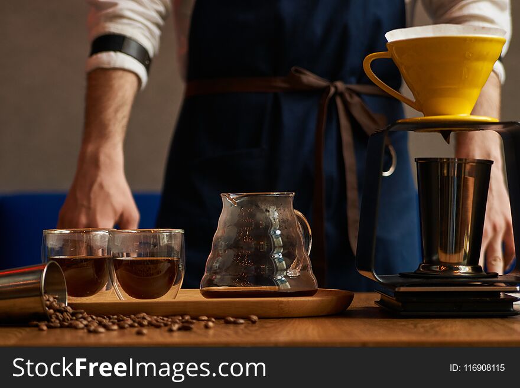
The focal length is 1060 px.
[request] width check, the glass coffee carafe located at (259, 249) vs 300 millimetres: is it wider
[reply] No.
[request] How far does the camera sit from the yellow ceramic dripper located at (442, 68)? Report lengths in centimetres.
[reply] I'd estimate 106.1 centimetres.
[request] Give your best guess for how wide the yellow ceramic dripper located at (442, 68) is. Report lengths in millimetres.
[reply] 128 millimetres wide.
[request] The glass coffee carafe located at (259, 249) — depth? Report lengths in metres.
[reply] 1.076 metres.
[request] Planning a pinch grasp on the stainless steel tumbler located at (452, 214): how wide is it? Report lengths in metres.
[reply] Close to 0.067 metres.
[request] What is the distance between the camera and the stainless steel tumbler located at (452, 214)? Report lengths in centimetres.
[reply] Roughly 109.5 centimetres.
